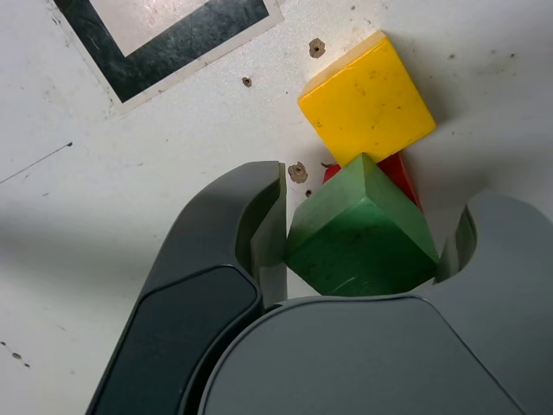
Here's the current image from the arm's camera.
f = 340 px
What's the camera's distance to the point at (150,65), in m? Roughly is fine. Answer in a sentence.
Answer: From the lens, the point at (150,65) is about 0.18 m away.
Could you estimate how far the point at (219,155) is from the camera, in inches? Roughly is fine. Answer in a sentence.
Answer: The point at (219,155) has a depth from the camera of 8 in.
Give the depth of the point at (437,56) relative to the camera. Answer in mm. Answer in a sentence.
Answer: The range from the camera to the point at (437,56) is 147 mm.
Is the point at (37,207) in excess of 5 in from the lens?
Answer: yep
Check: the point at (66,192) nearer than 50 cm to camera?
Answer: yep
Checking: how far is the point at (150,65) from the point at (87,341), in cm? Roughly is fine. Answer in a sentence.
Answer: Measured in 3D, the distance from the point at (150,65) to the point at (87,341) is 28 cm.
